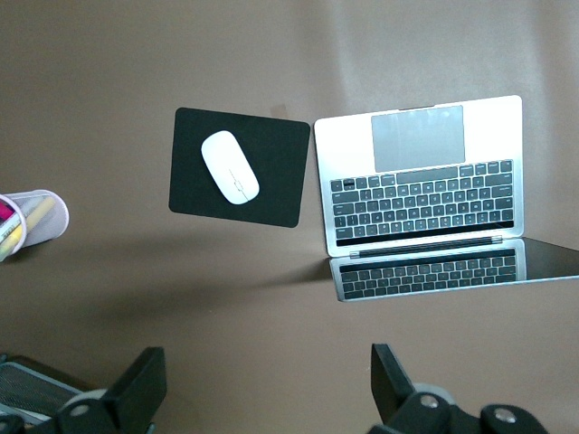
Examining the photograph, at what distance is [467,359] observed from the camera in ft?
1.873

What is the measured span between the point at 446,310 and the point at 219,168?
16.56 inches

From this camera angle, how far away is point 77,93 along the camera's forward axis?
53.1 cm

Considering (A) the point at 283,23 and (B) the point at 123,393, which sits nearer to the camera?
(B) the point at 123,393

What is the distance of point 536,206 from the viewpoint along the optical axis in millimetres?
530

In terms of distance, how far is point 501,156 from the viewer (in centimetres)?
51.8

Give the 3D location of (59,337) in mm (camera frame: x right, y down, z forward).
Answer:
(-399, 200, 594)

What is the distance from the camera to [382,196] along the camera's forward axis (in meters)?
0.532

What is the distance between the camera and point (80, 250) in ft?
1.868

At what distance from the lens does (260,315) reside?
57.4 cm

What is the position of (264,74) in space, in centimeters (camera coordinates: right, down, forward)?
(-4.1, -21.6, 51.7)

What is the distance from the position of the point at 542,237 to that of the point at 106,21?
28.97 inches

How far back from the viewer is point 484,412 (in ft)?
0.319

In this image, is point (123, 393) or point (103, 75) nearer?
point (123, 393)

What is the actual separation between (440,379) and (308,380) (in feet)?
0.720

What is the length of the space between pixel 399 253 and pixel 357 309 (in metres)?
0.114

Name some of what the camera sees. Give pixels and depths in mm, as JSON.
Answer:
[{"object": "laptop", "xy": [425, 199], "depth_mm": 531}]

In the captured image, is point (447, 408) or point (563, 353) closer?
point (447, 408)
